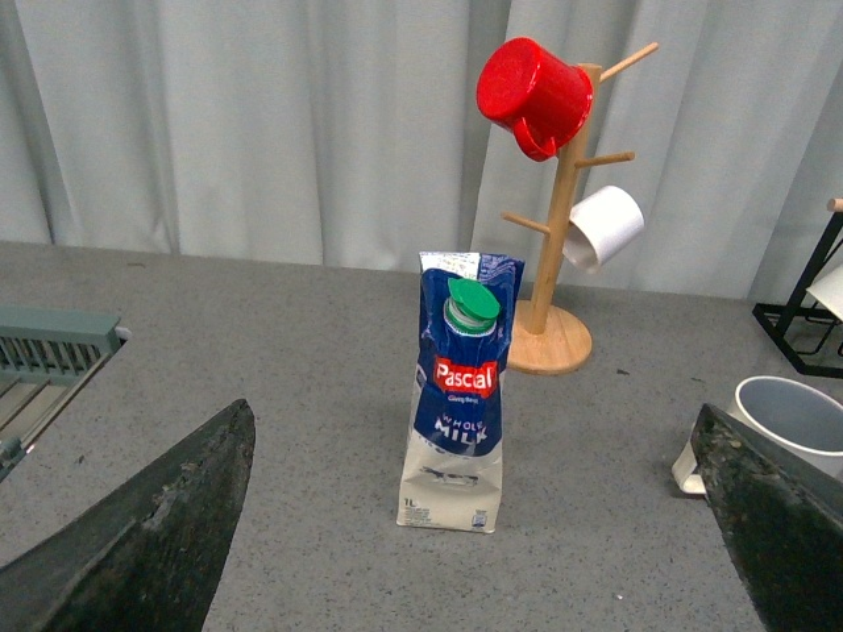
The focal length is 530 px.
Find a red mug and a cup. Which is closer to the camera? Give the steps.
Red mug: pixel (540, 98), depth ~ 40.3 cm
Cup: pixel (607, 220), depth ~ 52.0 cm
Depths: 40.3 < 52.0
Answer: red mug
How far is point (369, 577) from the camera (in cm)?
36.1
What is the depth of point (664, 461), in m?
0.466
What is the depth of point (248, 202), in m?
0.688
